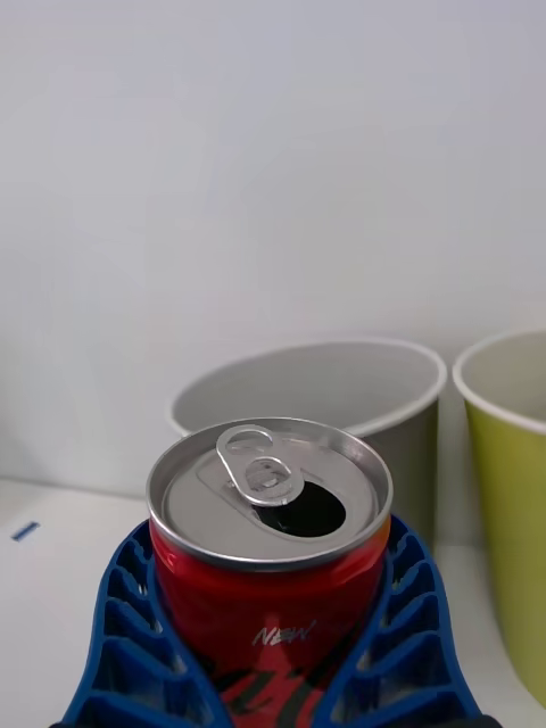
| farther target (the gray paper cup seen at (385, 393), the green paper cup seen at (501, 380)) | gray paper cup |
